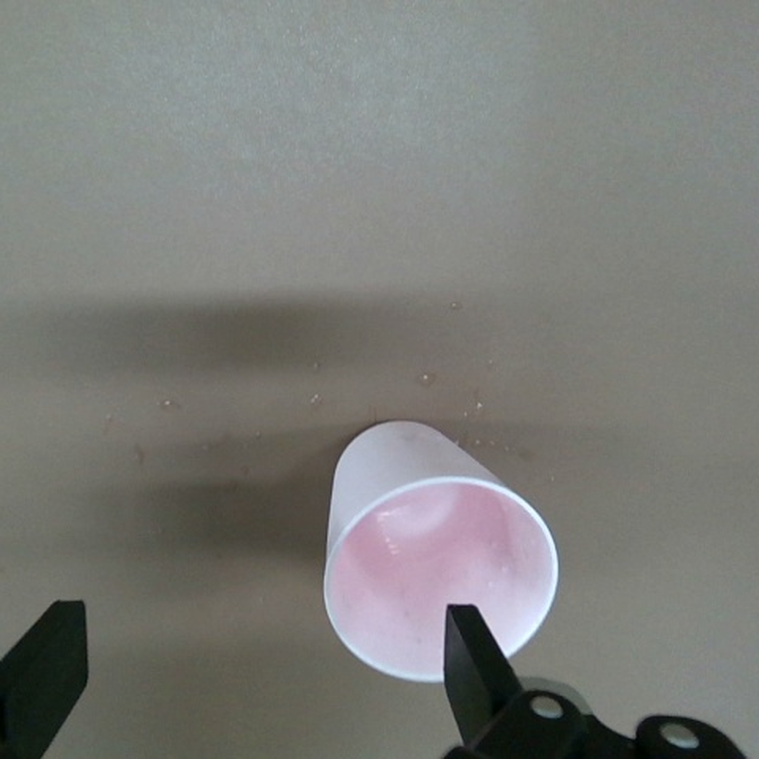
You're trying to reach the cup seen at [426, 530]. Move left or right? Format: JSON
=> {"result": "right"}
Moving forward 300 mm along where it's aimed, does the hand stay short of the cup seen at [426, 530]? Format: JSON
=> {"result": false}
